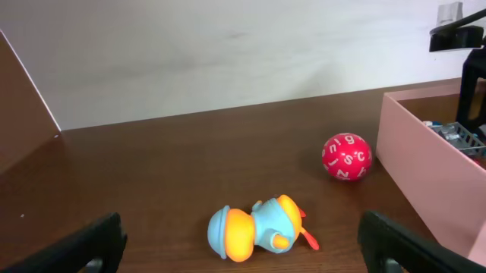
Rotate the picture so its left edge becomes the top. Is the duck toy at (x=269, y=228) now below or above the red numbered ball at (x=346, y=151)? above
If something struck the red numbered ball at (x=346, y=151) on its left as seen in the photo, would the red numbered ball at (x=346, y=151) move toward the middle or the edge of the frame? the edge
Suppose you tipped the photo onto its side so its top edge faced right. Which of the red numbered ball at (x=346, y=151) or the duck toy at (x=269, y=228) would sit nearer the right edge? the red numbered ball
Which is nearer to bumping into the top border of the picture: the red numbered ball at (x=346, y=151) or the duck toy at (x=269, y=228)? the red numbered ball
